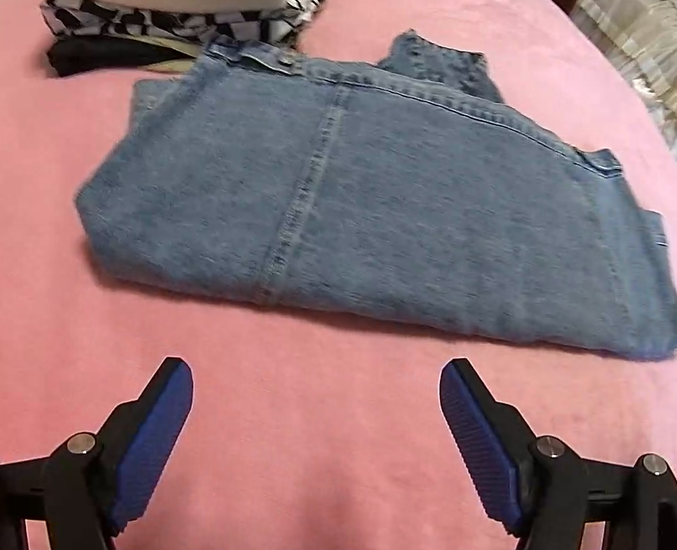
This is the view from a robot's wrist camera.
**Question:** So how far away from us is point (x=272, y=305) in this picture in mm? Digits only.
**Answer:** 238

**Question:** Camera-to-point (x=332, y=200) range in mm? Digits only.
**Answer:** 277

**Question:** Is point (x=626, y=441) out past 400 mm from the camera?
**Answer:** no

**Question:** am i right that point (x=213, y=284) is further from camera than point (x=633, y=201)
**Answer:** no

